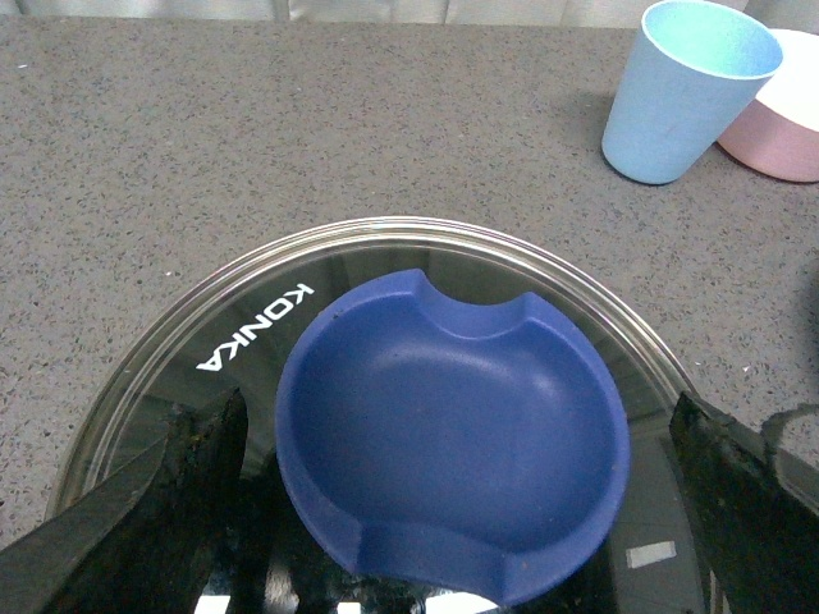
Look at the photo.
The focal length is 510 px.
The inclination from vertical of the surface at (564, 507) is 67 degrees.
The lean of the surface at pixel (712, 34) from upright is 26 degrees.
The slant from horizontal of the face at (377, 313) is 38 degrees.
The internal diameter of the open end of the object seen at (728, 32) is 7 centimetres.
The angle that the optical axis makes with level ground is 55 degrees.
